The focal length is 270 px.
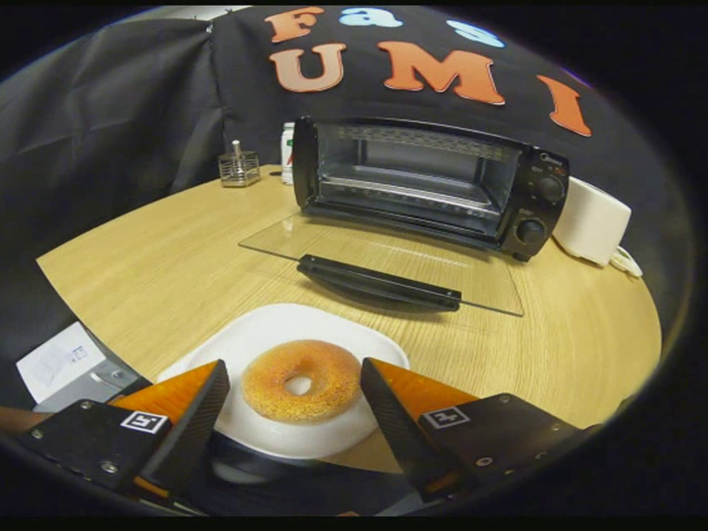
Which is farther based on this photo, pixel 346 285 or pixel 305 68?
pixel 305 68

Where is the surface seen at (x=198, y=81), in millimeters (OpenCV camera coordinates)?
(-581, -912, 750)

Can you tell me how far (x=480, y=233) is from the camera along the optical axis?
379 millimetres

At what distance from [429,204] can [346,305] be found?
0.22 metres

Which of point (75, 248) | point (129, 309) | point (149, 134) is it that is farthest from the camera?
point (149, 134)

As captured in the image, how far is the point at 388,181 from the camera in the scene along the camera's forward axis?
18.71 inches

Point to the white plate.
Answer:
[270,327]

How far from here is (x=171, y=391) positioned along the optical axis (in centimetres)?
9.0

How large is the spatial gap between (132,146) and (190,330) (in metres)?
1.00

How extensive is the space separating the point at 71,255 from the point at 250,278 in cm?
42.9

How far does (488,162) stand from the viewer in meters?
0.47

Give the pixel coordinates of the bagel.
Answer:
[300,391]

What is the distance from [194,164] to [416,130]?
3.539 feet

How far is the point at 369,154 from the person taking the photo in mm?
562

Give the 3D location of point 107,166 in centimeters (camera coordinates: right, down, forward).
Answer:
(-85.8, -43.8, 62.2)

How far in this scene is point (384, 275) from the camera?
251 millimetres

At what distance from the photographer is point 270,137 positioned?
39.80 inches

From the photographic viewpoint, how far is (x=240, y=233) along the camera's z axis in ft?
1.40

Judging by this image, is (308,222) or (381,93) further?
(381,93)

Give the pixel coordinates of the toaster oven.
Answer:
[428, 187]

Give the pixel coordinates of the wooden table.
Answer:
(152, 270)
